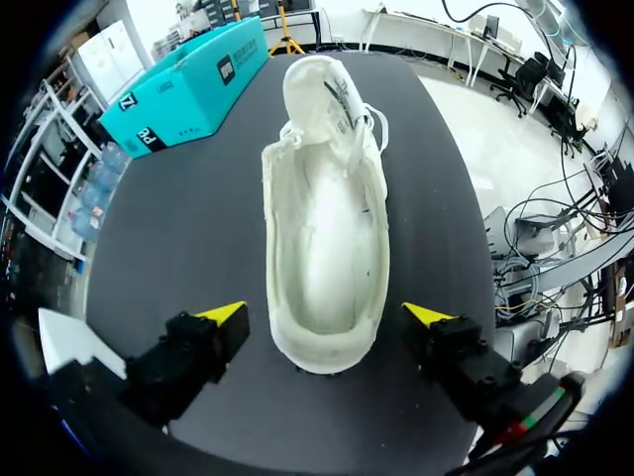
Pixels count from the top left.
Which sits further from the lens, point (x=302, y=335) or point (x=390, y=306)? Point (x=390, y=306) is deeper.
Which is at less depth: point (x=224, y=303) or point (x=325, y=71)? Going with point (x=325, y=71).
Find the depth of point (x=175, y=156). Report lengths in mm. About 303 mm.
